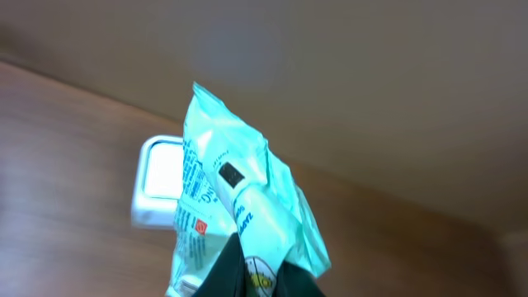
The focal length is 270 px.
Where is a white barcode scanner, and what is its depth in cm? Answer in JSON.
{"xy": [155, 188], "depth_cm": 38.0}
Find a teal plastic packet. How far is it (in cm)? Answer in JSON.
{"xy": [239, 177], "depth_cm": 8.6}
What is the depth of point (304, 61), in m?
0.362
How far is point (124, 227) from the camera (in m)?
0.406
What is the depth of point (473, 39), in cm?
30.0
